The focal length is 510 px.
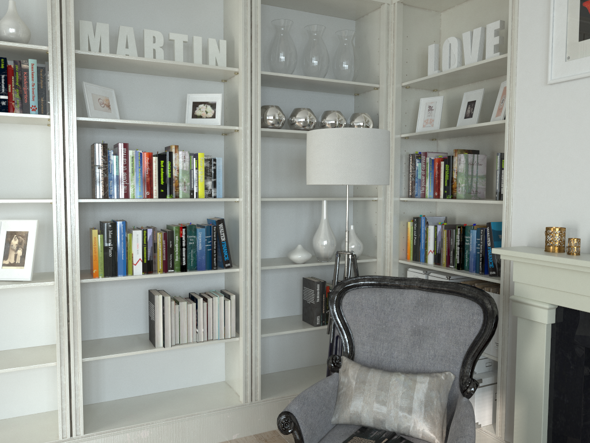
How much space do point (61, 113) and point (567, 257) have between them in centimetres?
233

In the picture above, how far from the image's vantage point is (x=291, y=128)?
3.15 meters

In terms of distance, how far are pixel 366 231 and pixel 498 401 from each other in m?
1.38

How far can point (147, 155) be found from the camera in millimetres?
2735

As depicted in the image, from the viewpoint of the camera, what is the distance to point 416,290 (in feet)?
7.94

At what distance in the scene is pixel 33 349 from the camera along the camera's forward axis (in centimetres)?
277

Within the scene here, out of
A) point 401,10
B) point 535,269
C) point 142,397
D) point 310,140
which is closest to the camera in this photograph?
point 535,269

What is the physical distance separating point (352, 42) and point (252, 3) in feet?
3.25

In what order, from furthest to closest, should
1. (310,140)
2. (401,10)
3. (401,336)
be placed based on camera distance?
(401,10) → (310,140) → (401,336)

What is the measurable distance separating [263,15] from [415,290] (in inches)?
79.5

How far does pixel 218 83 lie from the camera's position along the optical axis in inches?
125

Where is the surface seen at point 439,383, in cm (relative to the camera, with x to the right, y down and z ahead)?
(61, 68, 215)

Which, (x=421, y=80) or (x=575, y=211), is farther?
(x=421, y=80)

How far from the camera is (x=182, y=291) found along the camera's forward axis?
317cm

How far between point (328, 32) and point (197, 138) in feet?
3.95

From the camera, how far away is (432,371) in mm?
2243

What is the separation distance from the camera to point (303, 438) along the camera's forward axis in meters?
2.06

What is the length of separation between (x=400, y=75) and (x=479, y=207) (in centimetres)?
97

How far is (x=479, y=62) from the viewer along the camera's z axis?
2708 mm

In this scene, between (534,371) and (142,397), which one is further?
(142,397)

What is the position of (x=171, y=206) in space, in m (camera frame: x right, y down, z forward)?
(-0.75, -0.09, 3.10)

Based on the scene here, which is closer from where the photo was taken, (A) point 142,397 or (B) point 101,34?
(B) point 101,34

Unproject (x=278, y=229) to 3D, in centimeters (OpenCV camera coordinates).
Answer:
(-11, 5, 343)
